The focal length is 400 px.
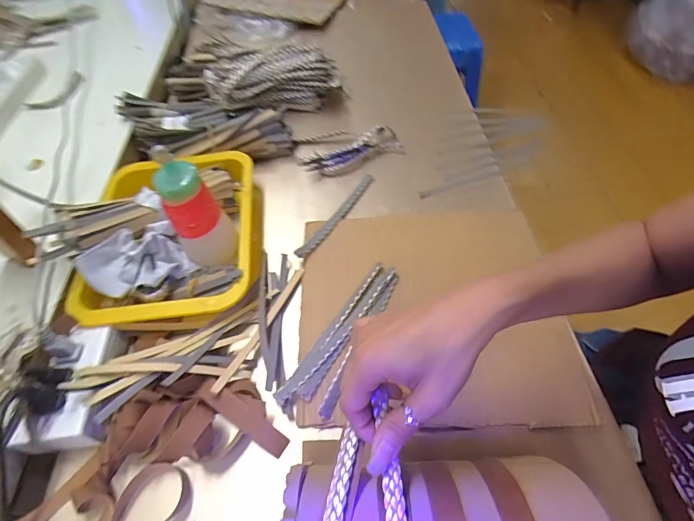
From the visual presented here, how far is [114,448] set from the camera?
0.36 m

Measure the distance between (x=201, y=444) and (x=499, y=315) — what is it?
11.05 inches

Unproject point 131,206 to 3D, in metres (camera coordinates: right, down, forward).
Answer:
(-0.252, -0.063, 0.465)

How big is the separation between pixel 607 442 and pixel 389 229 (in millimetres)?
312

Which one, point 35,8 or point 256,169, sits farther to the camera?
point 35,8

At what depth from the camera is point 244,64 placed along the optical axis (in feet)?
2.01

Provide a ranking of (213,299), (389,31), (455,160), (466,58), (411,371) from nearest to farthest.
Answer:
(411,371) → (213,299) → (455,160) → (389,31) → (466,58)

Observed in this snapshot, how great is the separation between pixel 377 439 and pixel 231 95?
561mm

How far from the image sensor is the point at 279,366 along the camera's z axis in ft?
1.37

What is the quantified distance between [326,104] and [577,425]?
1.892 ft

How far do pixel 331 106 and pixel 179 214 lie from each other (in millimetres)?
369

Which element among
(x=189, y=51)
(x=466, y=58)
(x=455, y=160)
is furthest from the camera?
(x=466, y=58)

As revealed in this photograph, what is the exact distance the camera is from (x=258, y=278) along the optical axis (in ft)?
1.56

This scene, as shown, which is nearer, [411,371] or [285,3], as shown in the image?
[411,371]

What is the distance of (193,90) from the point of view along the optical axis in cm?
69.3

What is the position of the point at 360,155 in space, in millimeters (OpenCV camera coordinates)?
(21, -156, 593)

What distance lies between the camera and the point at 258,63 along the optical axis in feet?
2.04

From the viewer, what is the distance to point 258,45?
0.85m

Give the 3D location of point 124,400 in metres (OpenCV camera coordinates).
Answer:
(-0.205, 0.128, 0.366)

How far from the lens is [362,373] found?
26.0 centimetres

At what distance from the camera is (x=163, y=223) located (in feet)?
1.55

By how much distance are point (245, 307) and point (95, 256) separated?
0.546 ft
